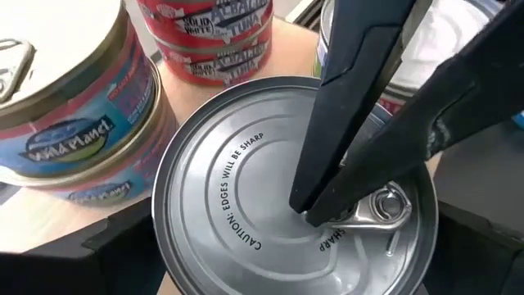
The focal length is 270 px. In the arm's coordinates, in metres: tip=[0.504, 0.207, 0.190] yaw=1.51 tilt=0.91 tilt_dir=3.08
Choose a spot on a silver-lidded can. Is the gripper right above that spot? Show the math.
Silver-lidded can: pixel (270, 204)
Going straight down, the gripper lands at: (288, 196)
Offset right in the picture ≈ -0.008 m
Offset up in the picture ≈ -0.014 m
Picture right, in the arm's axes = (cos(yaw), sin(yaw)) = (cos(1.51), sin(1.51)) = (0.061, 0.998)
Picture up, in the arm's axes = (-sin(yaw), cos(yaw)) = (-0.998, 0.061)
Move = offset right * picture right + offset up * picture up = -0.008 * (0.061, 0.998) + (-0.014) * (-0.998, 0.061) = (0.013, -0.009) m
New position = tip + move = (0.504, 0.207) + (0.013, -0.009) = (0.517, 0.198) m
Distance to move = sqrt(0.013^2 + (-0.009)^2) = 0.016 m
Lined up (within 0.02 m)? 0.016 < 0.02, so yes
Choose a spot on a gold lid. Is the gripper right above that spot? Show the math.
Gold lid: pixel (72, 53)
Going straight down, the gripper lands at: (288, 196)
Offset right in the picture ≈ -0.075 m
Offset up in the picture ≈ 0.033 m
Picture right, in the arm's axes = (cos(yaw), sin(yaw)) = (cos(1.51), sin(1.51)) = (0.061, 0.998)
Picture up, in the arm's axes = (-sin(yaw), cos(yaw)) = (-0.998, 0.061)
Move = offset right * picture right + offset up * picture up = -0.075 * (0.061, 0.998) + 0.033 * (-0.998, 0.061) = (-0.038, -0.073) m
New position = tip + move = (0.504, 0.207) + (-0.038, -0.073) = (0.466, 0.134) m
Distance to move = sqrt((-0.038)^2 + (-0.073)^2) = 0.082 m
Lined up (within 0.02 m)? 0.082 >= 0.02, so no
